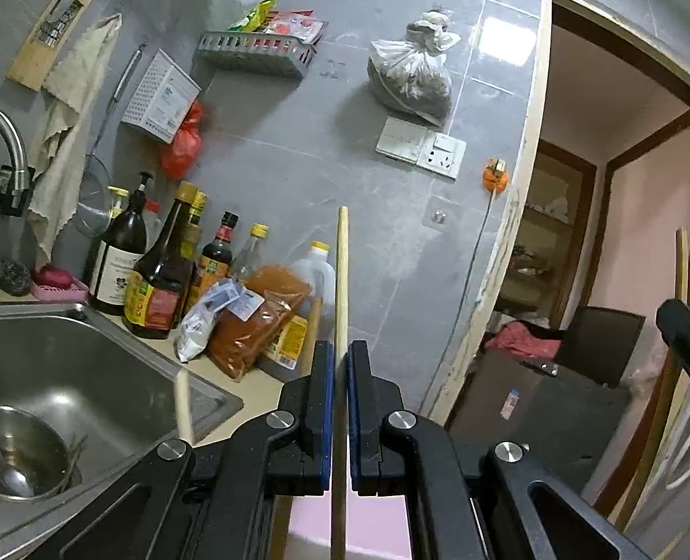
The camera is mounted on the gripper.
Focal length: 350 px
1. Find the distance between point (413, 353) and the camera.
65.5 cm
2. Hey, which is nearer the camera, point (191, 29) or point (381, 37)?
point (191, 29)
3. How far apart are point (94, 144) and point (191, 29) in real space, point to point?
33.7 cm
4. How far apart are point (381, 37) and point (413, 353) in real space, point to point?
70.6 cm
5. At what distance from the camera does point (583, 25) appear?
66.8 cm
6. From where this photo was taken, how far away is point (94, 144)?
47.9 cm
